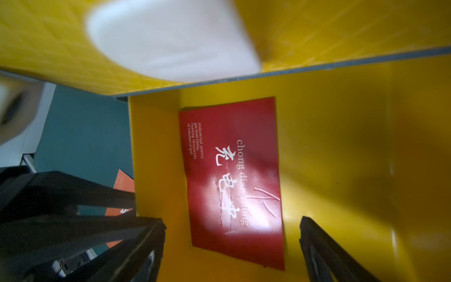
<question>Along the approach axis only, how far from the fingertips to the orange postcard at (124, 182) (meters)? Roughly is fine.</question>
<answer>0.19 meters or so.</answer>
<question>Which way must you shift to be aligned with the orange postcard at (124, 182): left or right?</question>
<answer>Left.</answer>
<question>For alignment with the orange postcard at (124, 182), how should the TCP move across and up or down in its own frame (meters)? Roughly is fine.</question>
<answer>It's 0.21 meters to the left and 0.13 meters down.</answer>
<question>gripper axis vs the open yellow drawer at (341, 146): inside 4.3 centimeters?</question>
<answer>no</answer>
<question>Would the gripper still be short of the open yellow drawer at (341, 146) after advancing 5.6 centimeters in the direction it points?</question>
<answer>no</answer>
